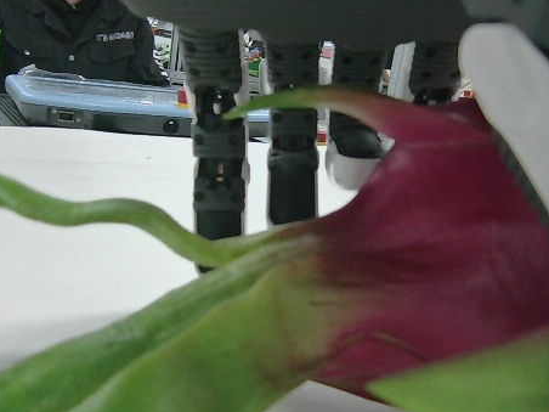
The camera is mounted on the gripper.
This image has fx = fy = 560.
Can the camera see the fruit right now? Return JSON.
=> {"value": true}
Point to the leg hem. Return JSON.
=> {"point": null}
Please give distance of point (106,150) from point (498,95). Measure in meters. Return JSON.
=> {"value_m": 0.428}
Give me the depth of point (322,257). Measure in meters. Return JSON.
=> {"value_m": 0.123}
